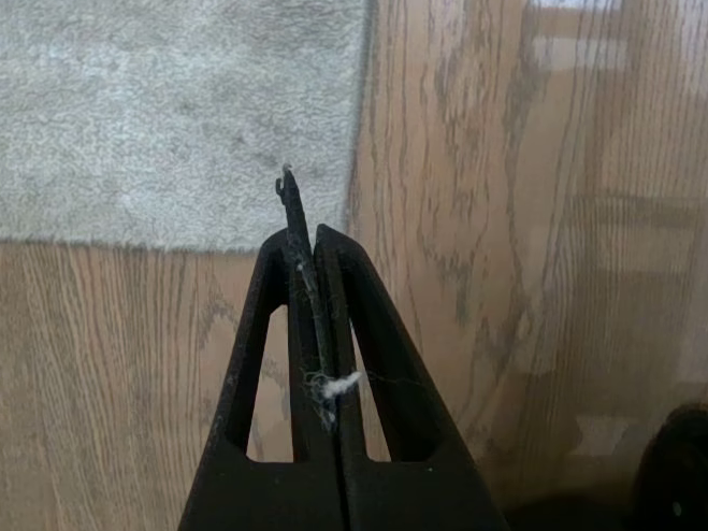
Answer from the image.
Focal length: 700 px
Input: Compute the depth of the spot at (682, 213) in camera coordinates. Use cm.
Output: About 51.6cm
Input: Compute the depth of the spot at (138, 48) in camera coordinates. Use cm.
Output: About 41.9cm
Input: Compute the depth of the spot at (63, 363) in camera coordinates. Use cm.
Output: About 51.4cm
